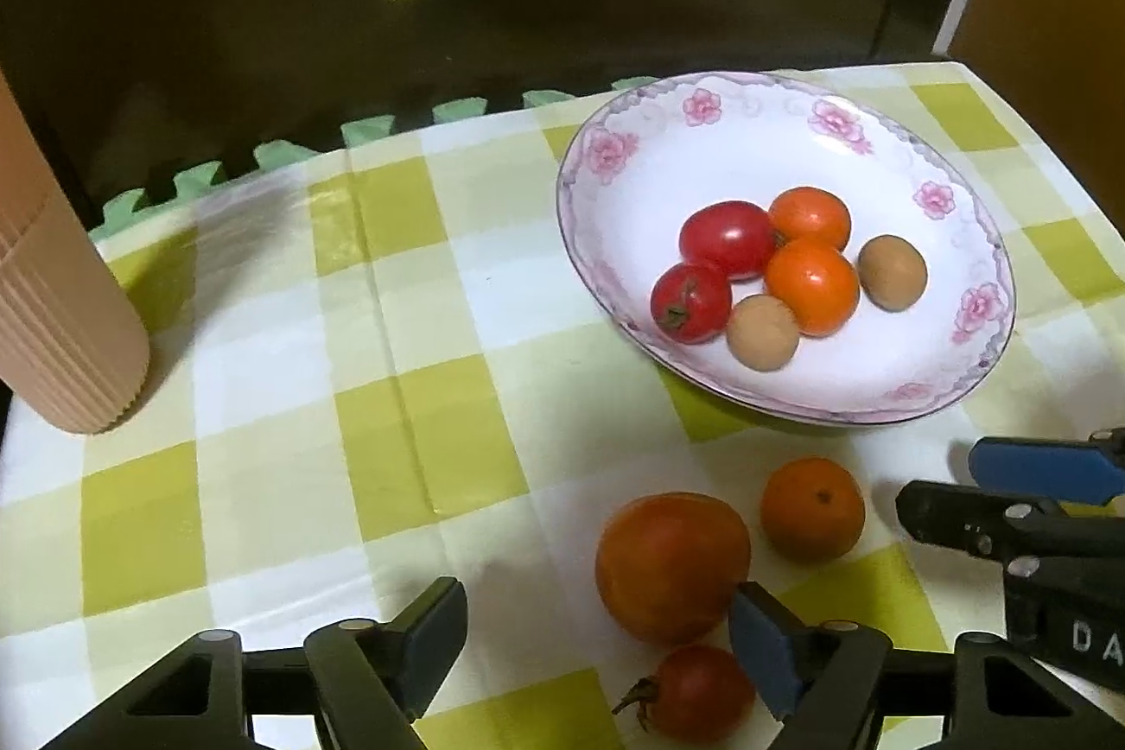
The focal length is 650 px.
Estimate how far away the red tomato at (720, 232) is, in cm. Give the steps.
Actual size ≈ 3.3 cm
Edges: (687, 219), (772, 253)
Size in pixels = sqrt((772 - 687)^2 + (253 - 219)^2) = 92 px
Distance = focal length * actual size / size in pixels = 650 * 3.3 / 92 = 23.3 cm
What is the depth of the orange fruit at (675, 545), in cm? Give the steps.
Actual size ≈ 4.1 cm
Edges: (656, 643), (686, 492)
Size in pixels = sqrt((686 - 656)^2 + (643 - 492)^2) = 154 px
Distance = focal length * actual size / size in pixels = 650 * 4.1 / 154 = 17.3 cm
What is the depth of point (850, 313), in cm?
21.6
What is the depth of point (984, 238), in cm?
22.7
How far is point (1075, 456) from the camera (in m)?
0.150
